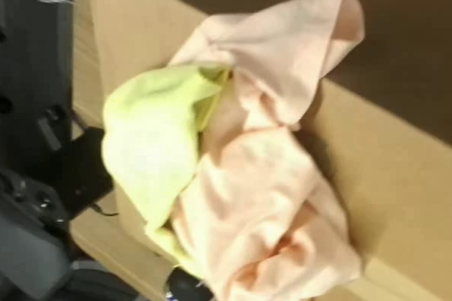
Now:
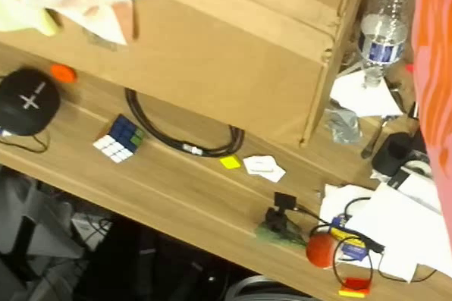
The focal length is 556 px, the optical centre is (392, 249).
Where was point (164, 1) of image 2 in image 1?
[344, 291]
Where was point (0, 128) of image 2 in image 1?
[172, 297]
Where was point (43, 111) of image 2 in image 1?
hidden
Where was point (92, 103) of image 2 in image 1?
hidden
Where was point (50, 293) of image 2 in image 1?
out of view
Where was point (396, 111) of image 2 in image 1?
out of view
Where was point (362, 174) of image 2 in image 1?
out of view
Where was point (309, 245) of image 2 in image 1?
out of view
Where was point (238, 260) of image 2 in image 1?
out of view
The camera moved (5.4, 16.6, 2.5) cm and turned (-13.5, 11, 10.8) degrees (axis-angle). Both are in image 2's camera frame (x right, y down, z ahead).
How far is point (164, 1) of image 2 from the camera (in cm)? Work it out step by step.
In image 1: (344, 291)
Lens distortion: small
With the camera's turn undone = (344, 291) rotated by (13.5, -11, -10.8) degrees = (229, 178)
Disparity in y = 178 - 1 = 177 px
Pixels from centre = 178 - 249 = -71 px
Depth = (focal length · move down - pixels from centre · move ahead) / disparity = (556 · 16.6 - (-71) · 2.5) / 177 = (9229.6 - (-177.5)) / 177 = 9407.1 / 177 = 53.1 cm
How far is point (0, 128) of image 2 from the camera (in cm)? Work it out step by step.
In image 1: (172, 297)
Lens distortion: small
With the camera's turn undone = (172, 297) rotated by (13.5, -11, -10.8) degrees = (39, 219)
Disparity in y = 219 - 128 = 91 px
Pixels from centre = 219 - 249 = -30 px
Depth = (focal length · move down - pixels from centre · move ahead) / disparity = (556 · 16.6 - (-30) · 2.5) / 91 = (9229.6 - (-75)) / 91 = 9304.6 / 91 = 102.2 cm
